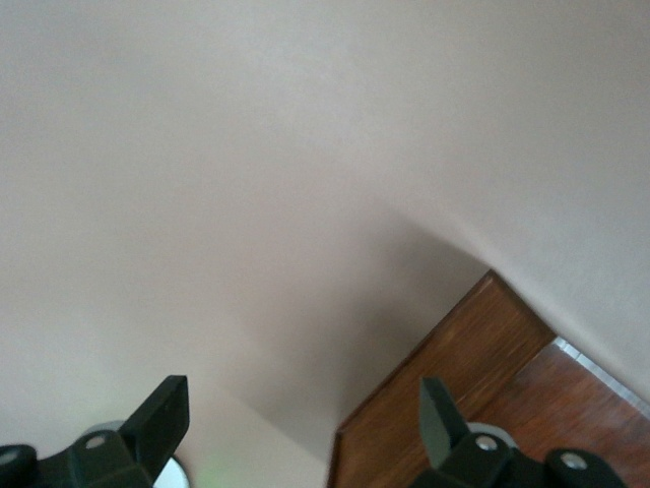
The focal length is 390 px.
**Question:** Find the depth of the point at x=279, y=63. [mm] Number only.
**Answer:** 513

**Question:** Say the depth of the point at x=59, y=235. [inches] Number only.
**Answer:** 24

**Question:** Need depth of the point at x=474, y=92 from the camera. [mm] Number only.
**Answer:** 489

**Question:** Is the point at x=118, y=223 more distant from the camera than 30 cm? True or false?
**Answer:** True.

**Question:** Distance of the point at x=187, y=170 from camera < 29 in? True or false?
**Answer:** True.

